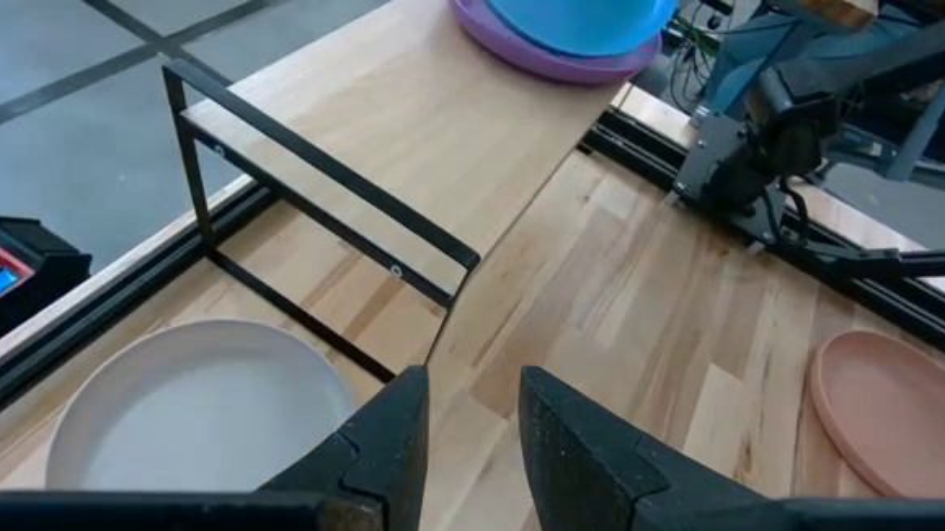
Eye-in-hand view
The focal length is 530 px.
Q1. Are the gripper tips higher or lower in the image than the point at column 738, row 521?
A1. The gripper tips are higher in the image.

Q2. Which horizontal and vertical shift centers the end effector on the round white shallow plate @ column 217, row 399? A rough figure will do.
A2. To line the gripper up with the round white shallow plate @ column 217, row 399, it should move 16 centimeters left and 14 centimeters down.

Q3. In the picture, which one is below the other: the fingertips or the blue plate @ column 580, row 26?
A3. The fingertips appear below the blue plate @ column 580, row 26 in the picture.

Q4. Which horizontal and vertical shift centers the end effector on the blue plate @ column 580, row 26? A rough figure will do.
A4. To line the gripper up with the blue plate @ column 580, row 26, it should move 11 centimeters right and 12 centimeters up.

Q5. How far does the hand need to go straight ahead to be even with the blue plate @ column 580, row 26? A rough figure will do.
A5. In the gripper's forward direction, the gap from the tips to the blue plate @ column 580, row 26 measures 37 centimeters.

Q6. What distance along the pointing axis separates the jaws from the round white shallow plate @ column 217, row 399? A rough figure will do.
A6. In the pointing direction, the distance still to close between the jaws and the round white shallow plate @ column 217, row 399 is 22 centimeters.

